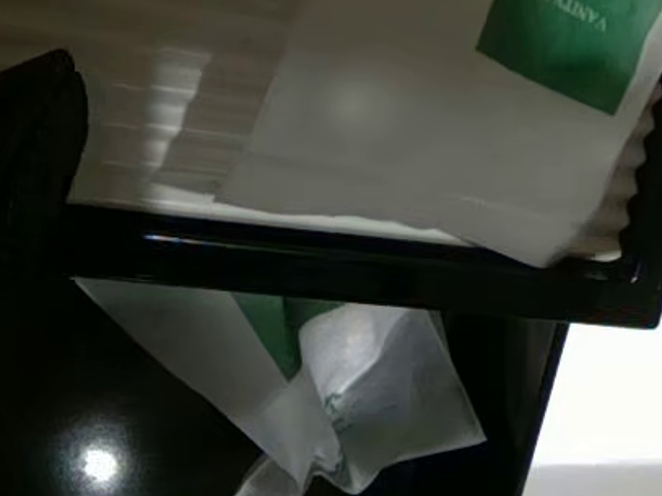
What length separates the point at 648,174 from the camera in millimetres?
164

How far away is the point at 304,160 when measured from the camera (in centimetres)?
15.0

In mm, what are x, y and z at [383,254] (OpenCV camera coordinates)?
(8, 1, 159)

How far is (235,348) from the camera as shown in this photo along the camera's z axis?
176 mm

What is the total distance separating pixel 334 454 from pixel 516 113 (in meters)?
0.084

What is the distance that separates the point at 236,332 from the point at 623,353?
0.266 metres

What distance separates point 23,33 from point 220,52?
2.5cm

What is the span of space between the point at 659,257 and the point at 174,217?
0.078 meters

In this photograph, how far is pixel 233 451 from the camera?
0.229 m

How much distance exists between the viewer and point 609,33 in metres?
0.149

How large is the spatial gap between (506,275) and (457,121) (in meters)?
0.029

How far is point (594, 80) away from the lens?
151 mm

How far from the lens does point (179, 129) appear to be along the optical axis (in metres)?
0.145

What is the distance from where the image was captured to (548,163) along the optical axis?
157 millimetres

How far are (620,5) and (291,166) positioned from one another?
53mm

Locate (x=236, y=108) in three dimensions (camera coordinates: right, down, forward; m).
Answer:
(-0.013, -0.019, 0.145)

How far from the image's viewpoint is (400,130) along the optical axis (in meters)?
0.151

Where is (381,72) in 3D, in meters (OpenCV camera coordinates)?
(0.007, -0.025, 0.146)
